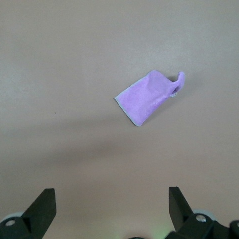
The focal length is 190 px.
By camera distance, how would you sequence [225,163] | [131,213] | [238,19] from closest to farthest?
[238,19] < [225,163] < [131,213]

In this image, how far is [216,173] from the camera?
2.079 feet

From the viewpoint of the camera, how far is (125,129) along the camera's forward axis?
0.63 m

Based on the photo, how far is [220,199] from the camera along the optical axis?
648 mm

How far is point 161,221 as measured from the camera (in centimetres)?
67.3

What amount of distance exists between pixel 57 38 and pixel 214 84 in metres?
0.50

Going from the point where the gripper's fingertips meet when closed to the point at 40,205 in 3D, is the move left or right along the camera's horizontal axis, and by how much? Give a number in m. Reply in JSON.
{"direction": "left", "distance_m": 0.046}

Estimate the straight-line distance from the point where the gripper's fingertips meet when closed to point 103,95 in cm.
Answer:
47.1

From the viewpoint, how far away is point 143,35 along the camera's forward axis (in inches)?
22.68

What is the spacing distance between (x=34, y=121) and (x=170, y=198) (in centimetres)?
58.8

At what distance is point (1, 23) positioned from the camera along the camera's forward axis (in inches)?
23.30

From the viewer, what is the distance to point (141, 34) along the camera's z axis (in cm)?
57.6

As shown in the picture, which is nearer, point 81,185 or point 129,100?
point 129,100

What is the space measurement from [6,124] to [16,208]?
11.98 inches

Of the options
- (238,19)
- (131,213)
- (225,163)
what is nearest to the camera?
(238,19)

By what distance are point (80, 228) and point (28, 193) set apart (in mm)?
223

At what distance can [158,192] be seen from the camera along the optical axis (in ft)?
2.15

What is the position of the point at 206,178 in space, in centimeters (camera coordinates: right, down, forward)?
(29.6, 19.8, 63.8)

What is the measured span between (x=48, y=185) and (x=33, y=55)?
0.43 meters

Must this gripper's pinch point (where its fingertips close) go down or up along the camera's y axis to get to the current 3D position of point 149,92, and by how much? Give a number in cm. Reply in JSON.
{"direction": "up", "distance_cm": 14.4}

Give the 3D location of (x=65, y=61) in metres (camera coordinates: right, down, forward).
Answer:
(-0.165, -0.180, 0.601)

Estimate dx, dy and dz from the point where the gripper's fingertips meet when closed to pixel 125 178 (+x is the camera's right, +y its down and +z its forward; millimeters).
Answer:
(25, 142, 491)

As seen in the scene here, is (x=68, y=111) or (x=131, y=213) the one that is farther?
(x=131, y=213)

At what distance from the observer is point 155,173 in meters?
0.65

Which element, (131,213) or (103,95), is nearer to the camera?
(103,95)

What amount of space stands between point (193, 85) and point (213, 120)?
0.431 ft

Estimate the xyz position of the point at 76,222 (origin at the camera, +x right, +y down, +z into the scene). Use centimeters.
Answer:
(-15.4, 37.0, 69.2)
